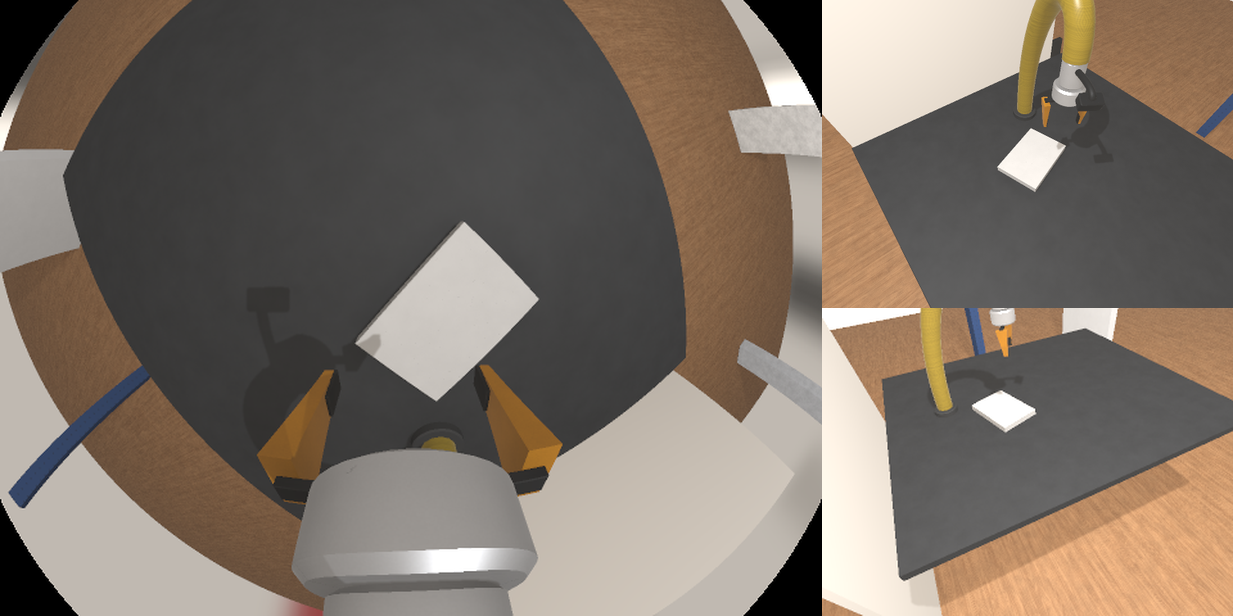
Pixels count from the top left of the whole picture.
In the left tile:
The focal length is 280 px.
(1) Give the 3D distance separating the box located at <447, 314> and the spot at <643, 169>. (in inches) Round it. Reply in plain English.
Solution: The straight-line distance between the box located at <447, 314> and the spot at <643, 169> is 16 inches.
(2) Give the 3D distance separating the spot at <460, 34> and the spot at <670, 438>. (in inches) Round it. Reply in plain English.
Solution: The straight-line distance between the spot at <460, 34> and the spot at <670, 438> is 34 inches.
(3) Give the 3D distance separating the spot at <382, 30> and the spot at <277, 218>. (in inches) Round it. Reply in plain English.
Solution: The straight-line distance between the spot at <382, 30> and the spot at <277, 218> is 12 inches.
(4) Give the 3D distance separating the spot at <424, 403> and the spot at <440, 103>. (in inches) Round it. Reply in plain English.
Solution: The straight-line distance between the spot at <424, 403> and the spot at <440, 103> is 17 inches.
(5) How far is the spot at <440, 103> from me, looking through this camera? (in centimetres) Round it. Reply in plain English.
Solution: The distance from the camera to the spot at <440, 103> is 28 centimetres.
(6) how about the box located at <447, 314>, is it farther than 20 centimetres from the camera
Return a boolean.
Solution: true
